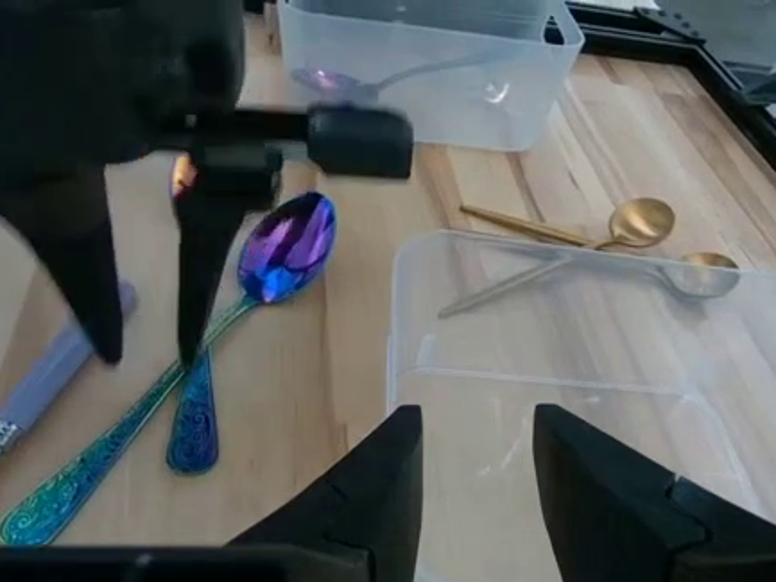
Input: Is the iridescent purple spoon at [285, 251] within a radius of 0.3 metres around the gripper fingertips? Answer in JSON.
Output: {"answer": true}
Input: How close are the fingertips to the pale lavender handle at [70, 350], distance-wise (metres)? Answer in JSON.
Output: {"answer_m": 0.215}
